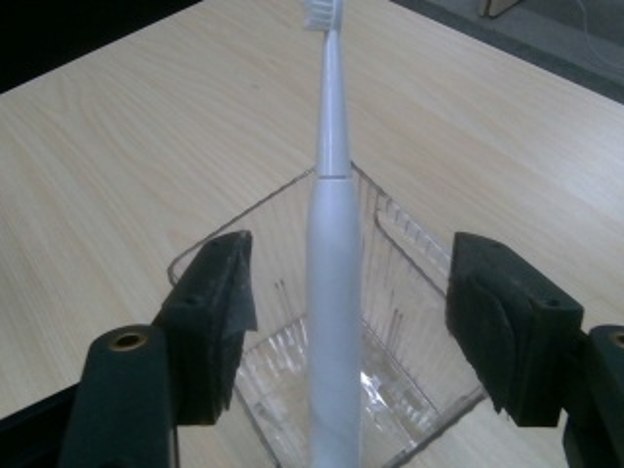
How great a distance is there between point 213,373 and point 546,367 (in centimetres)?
5.6

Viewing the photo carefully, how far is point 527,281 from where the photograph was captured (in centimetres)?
7.6

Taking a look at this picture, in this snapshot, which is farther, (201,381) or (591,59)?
(591,59)

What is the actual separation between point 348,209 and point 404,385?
0.405ft

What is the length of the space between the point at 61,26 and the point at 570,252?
620mm

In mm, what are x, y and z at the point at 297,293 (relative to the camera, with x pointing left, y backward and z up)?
(8, -242, -34)

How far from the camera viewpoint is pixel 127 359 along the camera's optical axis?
0.201 ft

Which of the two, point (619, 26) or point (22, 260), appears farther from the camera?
point (619, 26)

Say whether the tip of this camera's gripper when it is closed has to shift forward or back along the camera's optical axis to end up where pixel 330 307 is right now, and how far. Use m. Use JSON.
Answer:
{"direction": "forward", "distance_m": 0.062}

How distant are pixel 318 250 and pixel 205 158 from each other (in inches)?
8.55

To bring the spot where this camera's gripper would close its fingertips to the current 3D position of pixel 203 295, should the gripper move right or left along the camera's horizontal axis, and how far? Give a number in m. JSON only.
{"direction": "left", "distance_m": 0.027}

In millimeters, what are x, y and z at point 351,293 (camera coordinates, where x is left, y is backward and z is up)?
(-17, -176, -25)

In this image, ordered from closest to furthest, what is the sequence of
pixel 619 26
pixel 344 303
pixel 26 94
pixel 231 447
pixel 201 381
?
pixel 201 381, pixel 344 303, pixel 231 447, pixel 26 94, pixel 619 26

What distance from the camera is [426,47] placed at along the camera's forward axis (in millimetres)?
426

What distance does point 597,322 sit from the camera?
0.837 ft

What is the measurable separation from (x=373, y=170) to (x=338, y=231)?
0.584 ft

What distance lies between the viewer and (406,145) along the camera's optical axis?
352 millimetres

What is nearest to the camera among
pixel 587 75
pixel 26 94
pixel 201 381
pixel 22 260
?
pixel 201 381

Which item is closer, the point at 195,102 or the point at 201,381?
the point at 201,381

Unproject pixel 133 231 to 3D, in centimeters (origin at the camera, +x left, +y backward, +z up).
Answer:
(13.4, -31.8, 0.2)

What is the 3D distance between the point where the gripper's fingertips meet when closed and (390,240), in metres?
0.08

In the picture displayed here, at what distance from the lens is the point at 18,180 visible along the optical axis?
0.36 m

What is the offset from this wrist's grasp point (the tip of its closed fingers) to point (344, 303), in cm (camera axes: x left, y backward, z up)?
(-0.5, -6.2, -2.2)

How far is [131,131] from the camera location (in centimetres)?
38.4

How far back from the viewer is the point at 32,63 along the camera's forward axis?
0.54m

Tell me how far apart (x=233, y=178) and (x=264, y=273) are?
0.15 meters

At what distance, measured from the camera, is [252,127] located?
1.234ft
